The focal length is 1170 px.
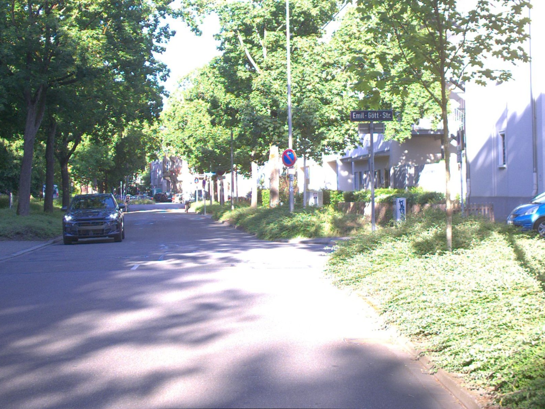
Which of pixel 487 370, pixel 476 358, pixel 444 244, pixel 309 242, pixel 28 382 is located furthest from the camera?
pixel 309 242

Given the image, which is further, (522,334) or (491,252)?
(491,252)

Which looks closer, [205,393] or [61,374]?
[205,393]

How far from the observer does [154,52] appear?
159 feet

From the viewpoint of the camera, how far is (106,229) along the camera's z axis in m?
36.8

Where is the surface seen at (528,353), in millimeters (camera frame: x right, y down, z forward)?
(1686, 971, 7719)

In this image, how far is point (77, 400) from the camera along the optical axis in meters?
8.59

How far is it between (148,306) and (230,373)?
5.67 meters

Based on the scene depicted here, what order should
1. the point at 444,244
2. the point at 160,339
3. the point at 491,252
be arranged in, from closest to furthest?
the point at 160,339 < the point at 491,252 < the point at 444,244

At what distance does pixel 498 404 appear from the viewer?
7.72m

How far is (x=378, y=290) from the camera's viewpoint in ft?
51.3

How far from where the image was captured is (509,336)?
8.52m

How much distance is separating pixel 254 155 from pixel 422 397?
58637 millimetres

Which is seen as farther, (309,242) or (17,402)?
(309,242)

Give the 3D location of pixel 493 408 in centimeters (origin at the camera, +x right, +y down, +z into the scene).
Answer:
(145, 133, 769)

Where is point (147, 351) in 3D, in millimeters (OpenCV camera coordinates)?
(-1181, 1380, 11020)

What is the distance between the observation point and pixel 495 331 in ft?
30.1

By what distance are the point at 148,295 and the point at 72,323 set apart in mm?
3484

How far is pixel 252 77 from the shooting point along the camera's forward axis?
54.2m

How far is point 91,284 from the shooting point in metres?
18.9

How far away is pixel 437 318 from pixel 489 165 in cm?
3505

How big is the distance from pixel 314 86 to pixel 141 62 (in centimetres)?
982

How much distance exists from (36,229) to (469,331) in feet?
103
